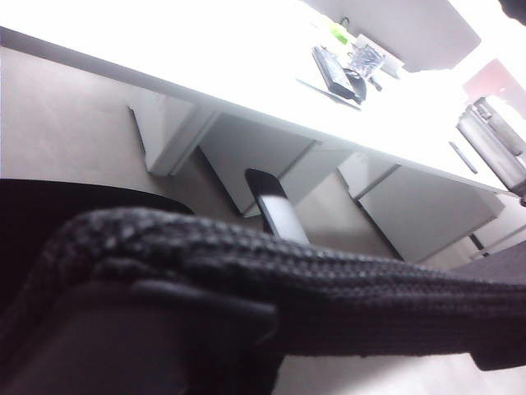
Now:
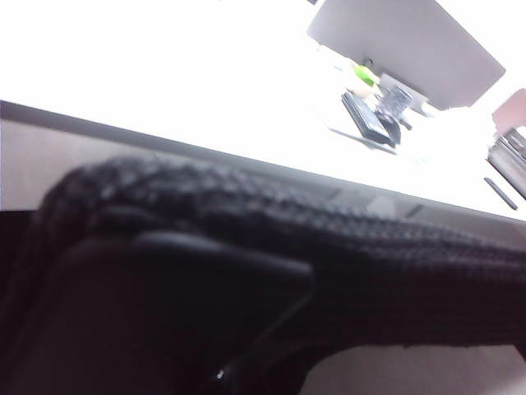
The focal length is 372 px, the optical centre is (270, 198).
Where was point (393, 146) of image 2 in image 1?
[358, 102]
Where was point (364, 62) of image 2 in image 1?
[341, 21]
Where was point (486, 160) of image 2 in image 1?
[456, 126]
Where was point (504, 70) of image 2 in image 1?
[479, 39]
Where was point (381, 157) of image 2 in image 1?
[345, 111]
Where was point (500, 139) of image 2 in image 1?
[469, 107]
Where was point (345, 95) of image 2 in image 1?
[315, 49]
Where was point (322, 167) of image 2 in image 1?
[284, 113]
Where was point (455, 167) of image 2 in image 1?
[421, 129]
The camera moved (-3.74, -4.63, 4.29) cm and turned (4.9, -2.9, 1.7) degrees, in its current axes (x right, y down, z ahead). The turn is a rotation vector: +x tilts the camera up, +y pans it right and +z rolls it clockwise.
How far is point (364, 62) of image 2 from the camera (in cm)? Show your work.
Same point in image 1: (341, 21)
Lens distortion: small
With the camera's turn undone = (341, 21) rotated by (-4.9, 2.9, -1.7) degrees = (353, 55)
Parallax in x = 353 - 364 = -11 px
Pixels from centre = 353 - 270 = 83 px
Depth = (focal length × move right - pixels from centre × move ahead) / parallax = (372 × (-3.74) - 83 × 4.29) / (-11) = (-1391.28 - 356.07) / (-11) = -1747.35 / (-11) = 158.8 cm
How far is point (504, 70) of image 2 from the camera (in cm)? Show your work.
Same point in image 1: (479, 39)
Lens distortion: small
With the camera's turn undone = (479, 39) rotated by (-4.9, 2.9, -1.7) degrees = (493, 65)
Parallax in x = 493 - 504 = -11 px
Pixels from centre = 493 - 270 = 223 px
Depth = (focal length × move right - pixels from centre × move ahead) / parallax = (372 × (-3.74) - 223 × 4.29) / (-11) = (-1391.28 - 956.67) / (-11) = -2347.95 / (-11) = 213.4 cm
